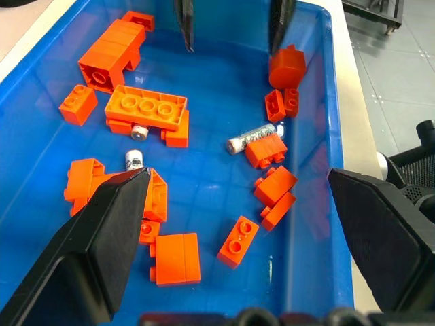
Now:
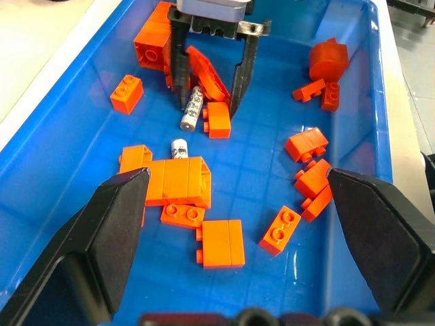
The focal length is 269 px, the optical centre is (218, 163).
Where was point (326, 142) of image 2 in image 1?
[285, 148]
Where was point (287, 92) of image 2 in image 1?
[247, 98]
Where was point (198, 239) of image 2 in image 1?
[151, 255]
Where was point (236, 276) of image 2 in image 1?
[192, 293]
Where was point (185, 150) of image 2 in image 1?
[139, 161]
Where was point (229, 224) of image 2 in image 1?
[184, 238]
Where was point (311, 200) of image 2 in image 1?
[270, 209]
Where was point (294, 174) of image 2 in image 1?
[253, 182]
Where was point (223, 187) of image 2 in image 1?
[179, 199]
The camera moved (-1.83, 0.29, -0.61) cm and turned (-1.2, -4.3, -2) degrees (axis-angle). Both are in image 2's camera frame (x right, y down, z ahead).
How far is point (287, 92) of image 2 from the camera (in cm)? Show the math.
In image 1: (247, 98)
Lens distortion: small
With the camera's turn undone = (247, 98) rotated by (1.2, 4.3, 2) degrees = (270, 93)
Parallax in x = 270 - 287 = -17 px
Pixels from centre = 270 - 218 = 52 px
Depth = (focal length * move right - pixels from centre * move ahead) / parallax = (269 * (-1.83) - 52 * (-0.61)) / (-17) = (-492.27 - (-31.72)) / (-17) = -460.55 / (-17) = 27.1 cm
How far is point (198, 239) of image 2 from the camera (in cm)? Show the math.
In image 1: (151, 255)
Lens distortion: small
With the camera's turn undone = (151, 255) rotated by (1.2, 4.3, 2) degrees = (169, 245)
Parallax in x = 169 - 198 = -29 px
Pixels from centre = 169 - 218 = -49 px
Depth = (focal length * move right - pixels from centre * move ahead) / parallax = (269 * (-1.83) - (-49) * (-0.61)) / (-29) = (-492.27 - 29.89) / (-29) = -522.16 / (-29) = 18.0 cm
